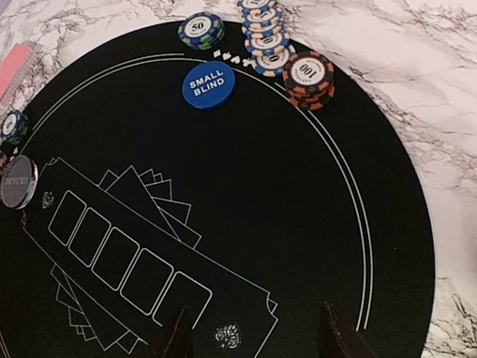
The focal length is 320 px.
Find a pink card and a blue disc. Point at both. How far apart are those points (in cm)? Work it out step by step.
Pink card: at (8, 72), depth ≈ 35.3 cm
Blue disc: at (208, 84), depth ≈ 27.6 cm
Offset across the image ≈ 30.7 cm
Depth offset = 35.3 − 27.6 = 7.7 cm
Distance = √(offset across the image² + depth offset²) = √(30.7² + 7.7²) = 31.7 cm
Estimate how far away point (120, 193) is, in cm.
26.3
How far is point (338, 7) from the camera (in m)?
0.285
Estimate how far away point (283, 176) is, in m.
0.238
